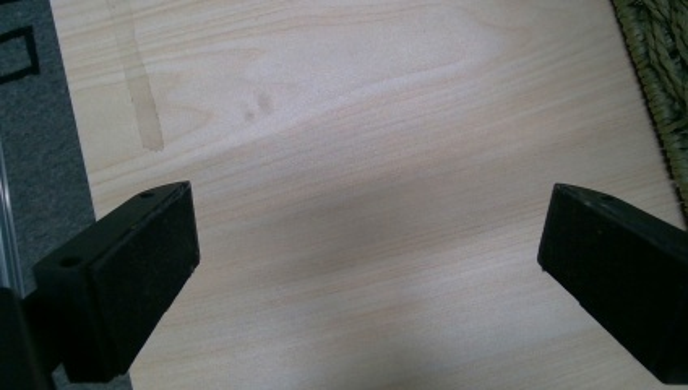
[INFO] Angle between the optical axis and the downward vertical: 5 deg
